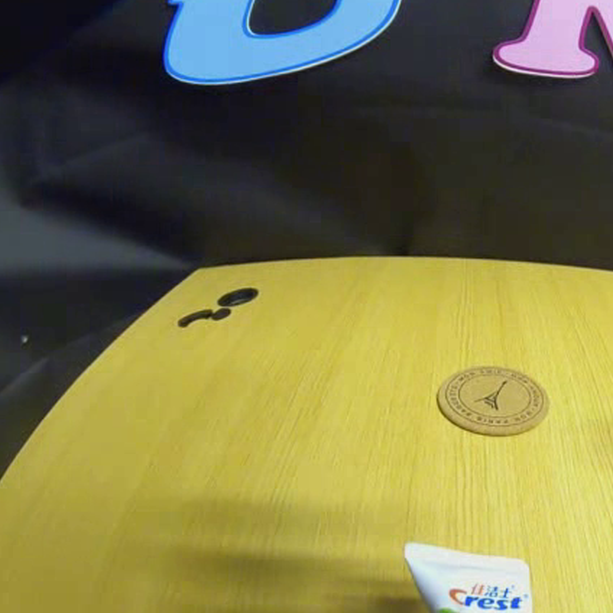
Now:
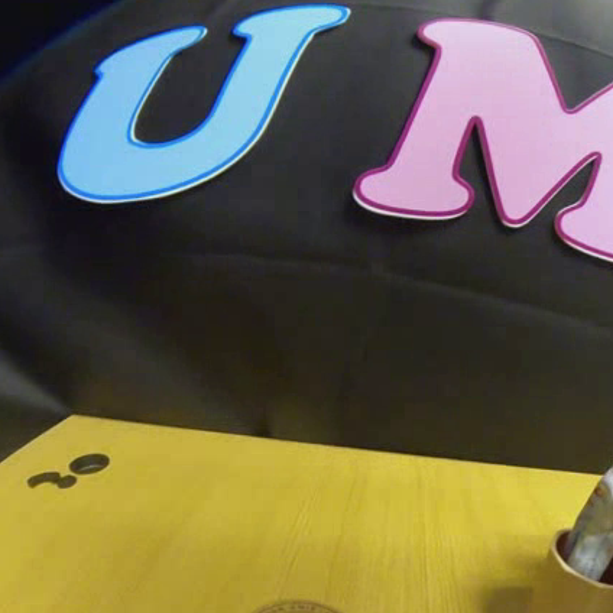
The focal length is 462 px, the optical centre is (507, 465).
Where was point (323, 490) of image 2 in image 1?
[476, 293]
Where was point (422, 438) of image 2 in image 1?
[555, 252]
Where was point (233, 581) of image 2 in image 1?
[422, 358]
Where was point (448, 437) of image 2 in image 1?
[579, 251]
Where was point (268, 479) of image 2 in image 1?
[423, 287]
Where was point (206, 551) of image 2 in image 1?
[388, 340]
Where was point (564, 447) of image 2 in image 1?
out of view
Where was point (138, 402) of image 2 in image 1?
[274, 240]
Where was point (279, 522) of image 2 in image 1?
[447, 316]
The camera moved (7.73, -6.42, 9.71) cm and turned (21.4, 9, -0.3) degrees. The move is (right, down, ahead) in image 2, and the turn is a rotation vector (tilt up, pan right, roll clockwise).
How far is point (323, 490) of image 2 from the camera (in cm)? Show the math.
In image 1: (476, 293)
Lens distortion: too large to triangulate
Depth by eye ≈ 48.3 cm
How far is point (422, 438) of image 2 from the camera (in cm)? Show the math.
In image 1: (555, 252)
Lens distortion: too large to triangulate
Depth by eye ≈ 58.5 cm
